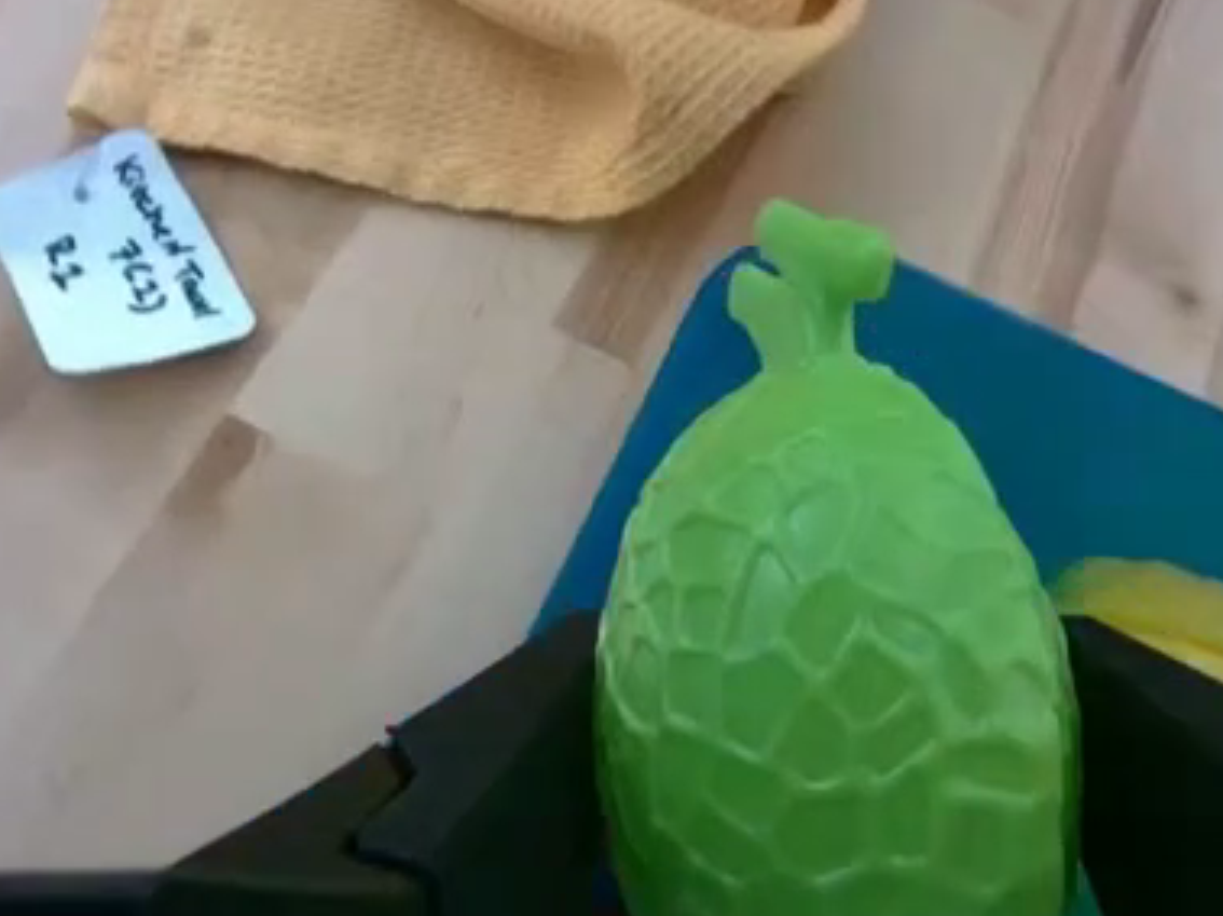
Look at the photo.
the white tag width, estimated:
1.4in.
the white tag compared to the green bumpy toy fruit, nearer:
The green bumpy toy fruit.
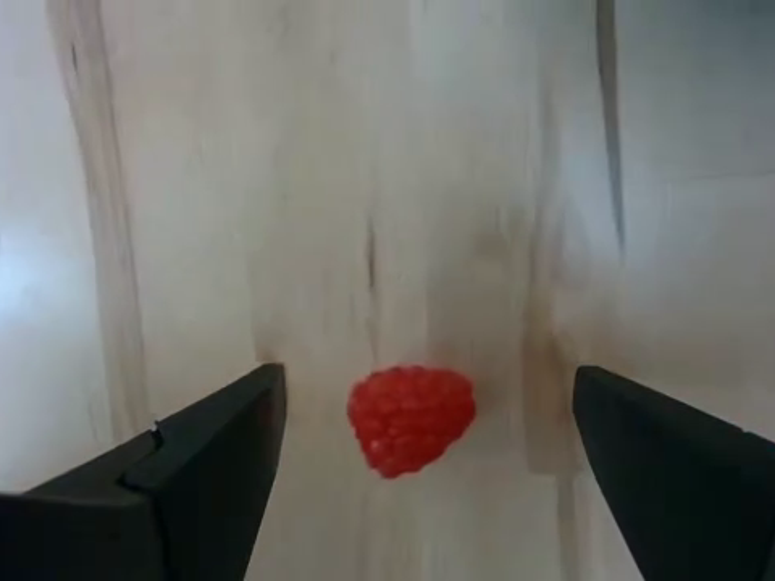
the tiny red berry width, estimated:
1.2in.
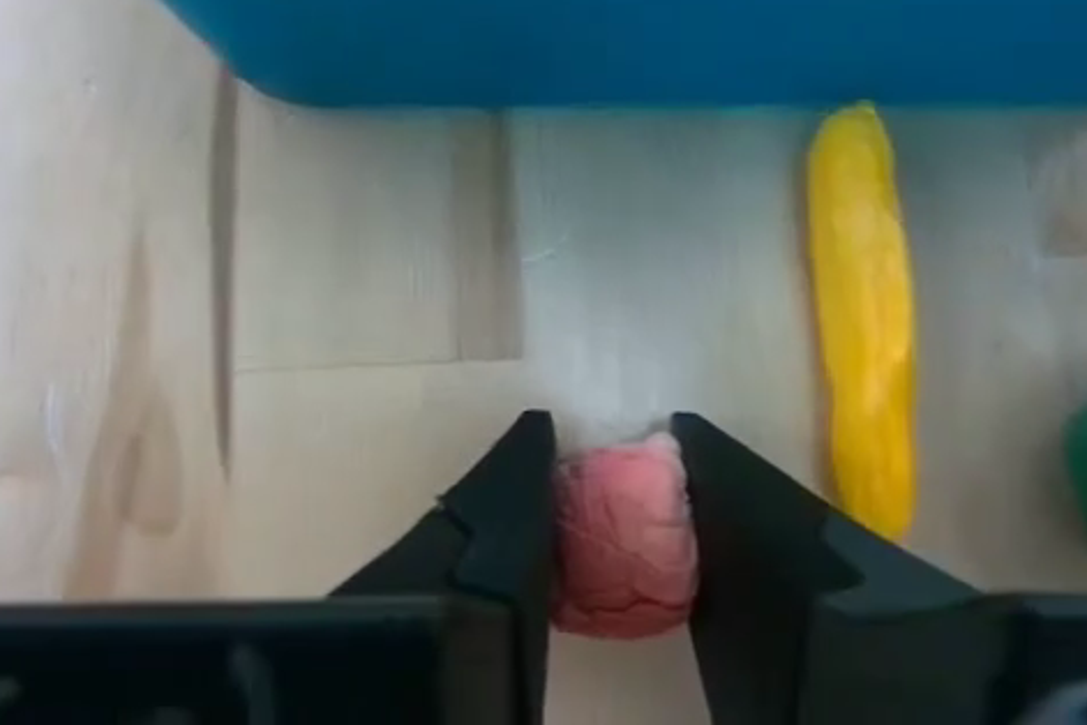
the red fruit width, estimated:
0.6in.
